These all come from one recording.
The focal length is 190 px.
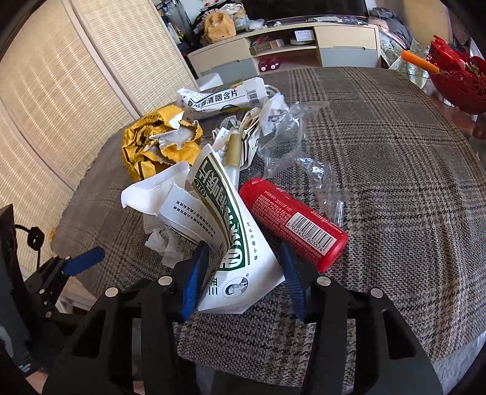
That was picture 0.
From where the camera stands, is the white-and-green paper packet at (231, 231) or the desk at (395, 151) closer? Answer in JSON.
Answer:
{"value": "white-and-green paper packet"}
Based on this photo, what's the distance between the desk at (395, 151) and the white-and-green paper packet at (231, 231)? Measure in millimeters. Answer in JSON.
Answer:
{"value_mm": 195}
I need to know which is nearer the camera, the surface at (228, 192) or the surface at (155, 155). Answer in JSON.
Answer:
{"value": "surface at (228, 192)"}
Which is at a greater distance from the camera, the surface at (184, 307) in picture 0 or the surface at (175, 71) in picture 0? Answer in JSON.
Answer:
{"value": "surface at (175, 71) in picture 0"}
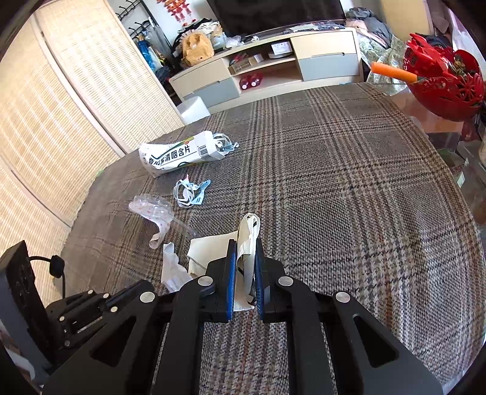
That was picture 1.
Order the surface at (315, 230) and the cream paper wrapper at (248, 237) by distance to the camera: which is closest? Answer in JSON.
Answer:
{"value": "cream paper wrapper at (248, 237)"}
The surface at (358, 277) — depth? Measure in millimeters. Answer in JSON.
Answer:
{"value_mm": 124}
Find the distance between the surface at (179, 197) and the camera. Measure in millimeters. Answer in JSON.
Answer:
{"value_mm": 257}
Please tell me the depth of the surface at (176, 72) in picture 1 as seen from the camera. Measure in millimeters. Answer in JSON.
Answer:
{"value_mm": 1349}
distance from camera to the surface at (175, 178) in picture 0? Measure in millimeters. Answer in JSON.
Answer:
{"value_mm": 123}
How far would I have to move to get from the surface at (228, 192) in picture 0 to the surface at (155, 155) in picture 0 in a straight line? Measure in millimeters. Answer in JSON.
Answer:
{"value_mm": 94}
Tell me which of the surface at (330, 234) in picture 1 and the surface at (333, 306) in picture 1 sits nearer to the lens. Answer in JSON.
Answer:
{"value": "surface at (333, 306) in picture 1"}
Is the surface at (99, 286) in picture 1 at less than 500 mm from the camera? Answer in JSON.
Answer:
{"value": true}
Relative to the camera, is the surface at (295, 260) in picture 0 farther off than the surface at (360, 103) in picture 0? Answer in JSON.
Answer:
{"value": false}
